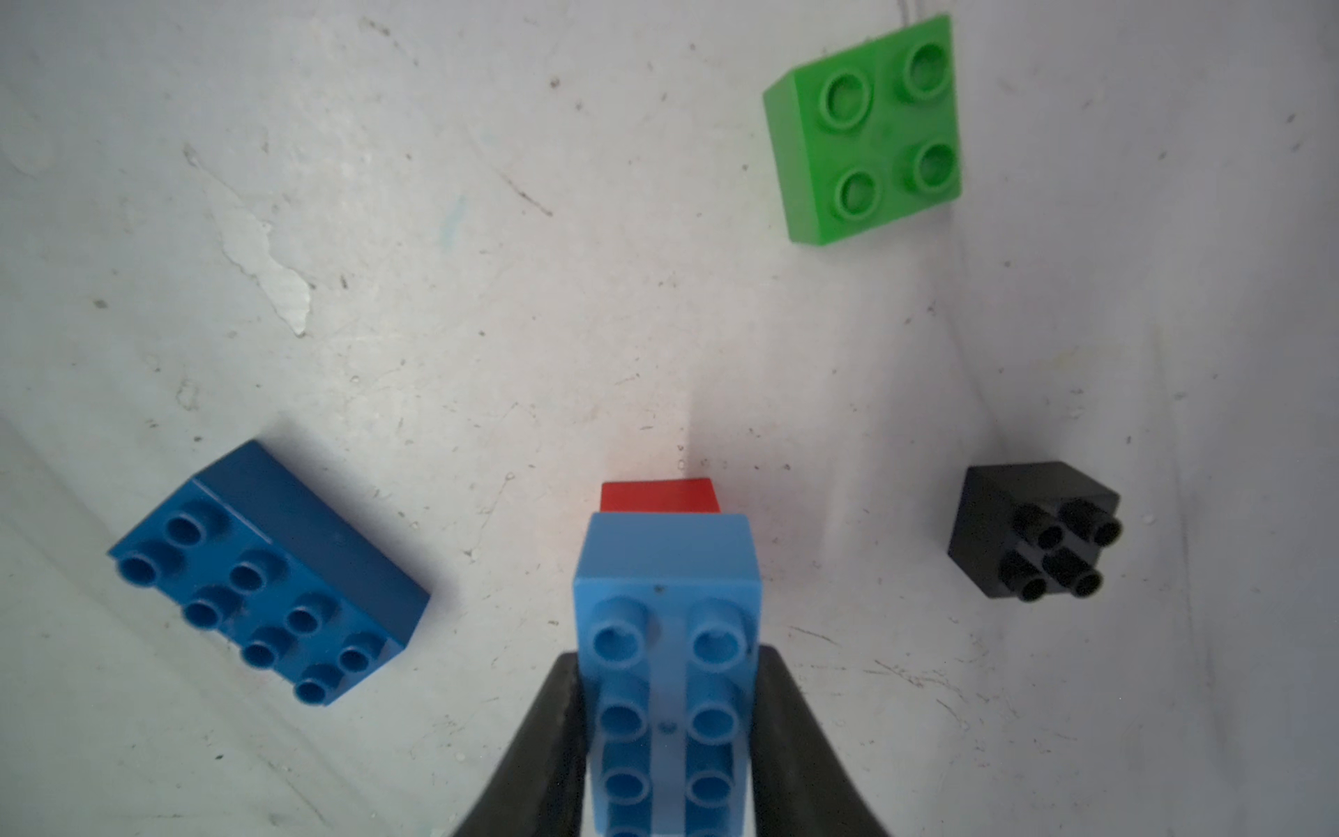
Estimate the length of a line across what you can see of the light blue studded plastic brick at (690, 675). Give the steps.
Actual span ≈ 2.7 cm
Edges: (581, 675), (755, 675)
Span in pixels = 755 − 581 = 174 px
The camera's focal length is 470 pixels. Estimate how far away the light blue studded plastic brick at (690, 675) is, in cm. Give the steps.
Distance from the camera = focal length × actual span / span in pixels = 470 × 2.7 / 174 = 7.3 cm
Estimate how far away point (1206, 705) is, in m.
0.194
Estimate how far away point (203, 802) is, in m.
0.168
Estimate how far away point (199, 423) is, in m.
0.121
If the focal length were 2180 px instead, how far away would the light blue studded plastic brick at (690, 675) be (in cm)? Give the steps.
Distance from the camera = focal length × actual span / span in pixels = 2180 × 2.7 / 174 = 33.8 cm
